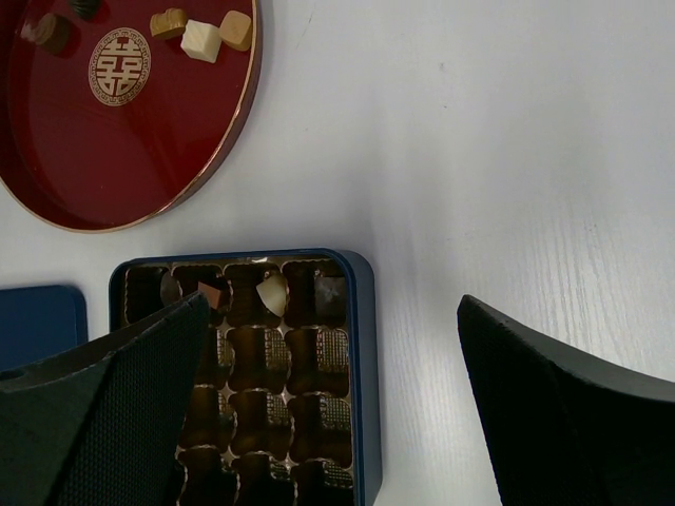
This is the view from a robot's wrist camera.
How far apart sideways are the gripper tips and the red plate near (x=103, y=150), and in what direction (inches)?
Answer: 8.3 inches left
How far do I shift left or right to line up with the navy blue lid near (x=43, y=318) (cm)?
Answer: 27.7 centimetres left
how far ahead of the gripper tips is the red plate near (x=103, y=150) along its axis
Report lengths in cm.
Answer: 22.5 centimetres
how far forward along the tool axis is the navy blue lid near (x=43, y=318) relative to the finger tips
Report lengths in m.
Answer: 0.117 metres
